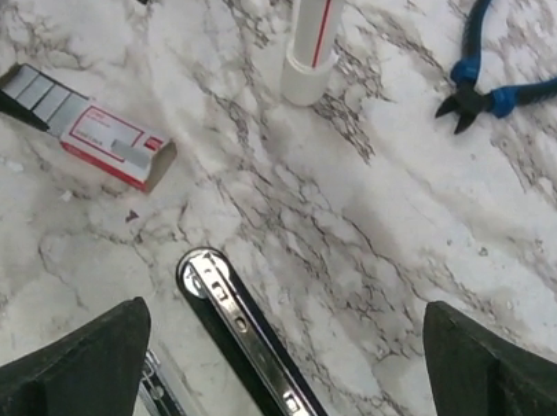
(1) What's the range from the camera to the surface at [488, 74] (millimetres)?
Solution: 432 mm
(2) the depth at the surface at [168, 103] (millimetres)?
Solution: 401 mm
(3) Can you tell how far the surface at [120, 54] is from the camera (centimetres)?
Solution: 41.3 cm
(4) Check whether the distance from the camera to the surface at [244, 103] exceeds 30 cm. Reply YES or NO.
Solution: YES
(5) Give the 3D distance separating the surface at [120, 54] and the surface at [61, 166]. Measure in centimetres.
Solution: 9.8 cm
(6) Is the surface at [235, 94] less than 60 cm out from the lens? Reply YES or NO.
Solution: YES
